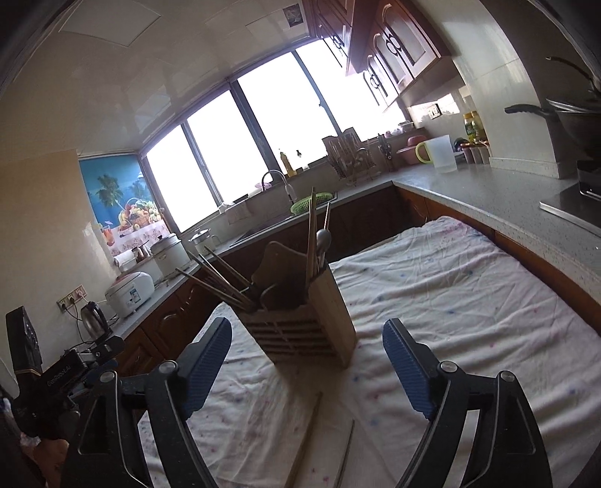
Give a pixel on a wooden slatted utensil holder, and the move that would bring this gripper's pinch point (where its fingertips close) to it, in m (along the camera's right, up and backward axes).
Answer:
(306,317), offset (0.001, -0.033, -0.127)

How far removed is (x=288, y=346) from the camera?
30.0 centimetres

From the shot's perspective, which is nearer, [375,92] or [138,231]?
[375,92]

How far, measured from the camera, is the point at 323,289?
0.27 m

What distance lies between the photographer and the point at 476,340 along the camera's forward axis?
20.1 centimetres

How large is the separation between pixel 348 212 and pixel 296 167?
730 mm

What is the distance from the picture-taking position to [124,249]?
1468 millimetres

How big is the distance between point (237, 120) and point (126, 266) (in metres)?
1.50

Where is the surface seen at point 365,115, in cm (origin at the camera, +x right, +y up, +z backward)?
(48.7, 114.7, -156.9)

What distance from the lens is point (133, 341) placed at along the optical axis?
2.847ft

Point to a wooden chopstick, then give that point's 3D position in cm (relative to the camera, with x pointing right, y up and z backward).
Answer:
[301,452], at (-0.4, -20.5, -17.8)

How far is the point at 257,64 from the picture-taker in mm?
1441

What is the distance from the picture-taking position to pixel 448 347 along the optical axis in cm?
21.8

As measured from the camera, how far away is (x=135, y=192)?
67.44 inches

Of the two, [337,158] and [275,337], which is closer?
[275,337]

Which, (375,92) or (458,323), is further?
(375,92)

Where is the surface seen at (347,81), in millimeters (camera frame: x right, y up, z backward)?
(347, 1446, -1473)

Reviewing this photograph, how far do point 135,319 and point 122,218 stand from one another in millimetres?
1141

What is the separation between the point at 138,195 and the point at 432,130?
257.5 centimetres
